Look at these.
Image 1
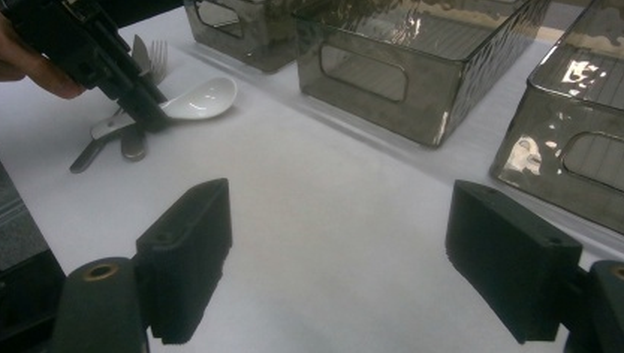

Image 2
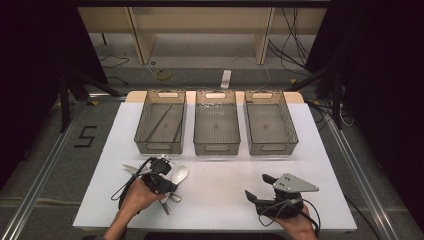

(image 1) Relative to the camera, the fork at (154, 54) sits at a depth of 39.8 centimetres.
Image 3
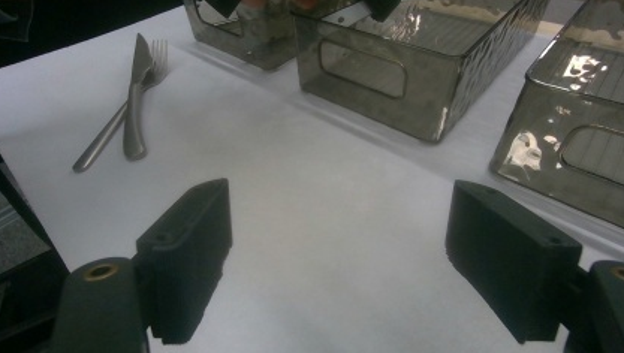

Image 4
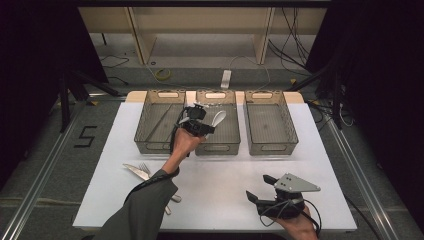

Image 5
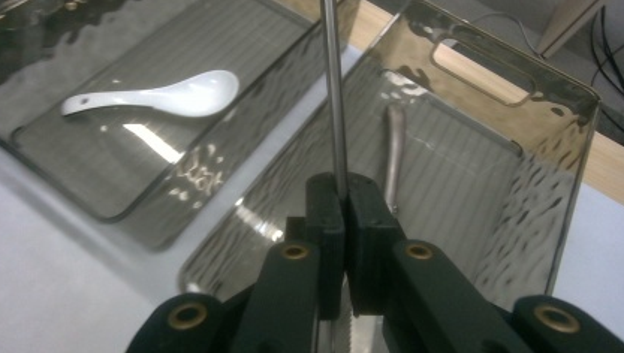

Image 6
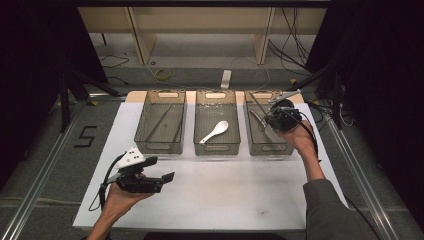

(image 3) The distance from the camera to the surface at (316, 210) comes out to 22.7 centimetres.
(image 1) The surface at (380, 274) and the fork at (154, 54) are 37.5 centimetres apart.
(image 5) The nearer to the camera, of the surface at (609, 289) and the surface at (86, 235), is the surface at (86, 235).
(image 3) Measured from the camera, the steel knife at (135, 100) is 32.1 centimetres away.
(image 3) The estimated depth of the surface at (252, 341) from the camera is 17.0 centimetres.
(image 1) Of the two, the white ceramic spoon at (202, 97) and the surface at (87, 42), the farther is the white ceramic spoon at (202, 97).
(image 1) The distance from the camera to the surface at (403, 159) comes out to 25.8 centimetres.
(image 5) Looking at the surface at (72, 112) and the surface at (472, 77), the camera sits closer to the surface at (72, 112).
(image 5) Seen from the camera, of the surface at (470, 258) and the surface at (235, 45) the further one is the surface at (235, 45).
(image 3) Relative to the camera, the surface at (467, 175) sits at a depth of 24.0 centimetres.
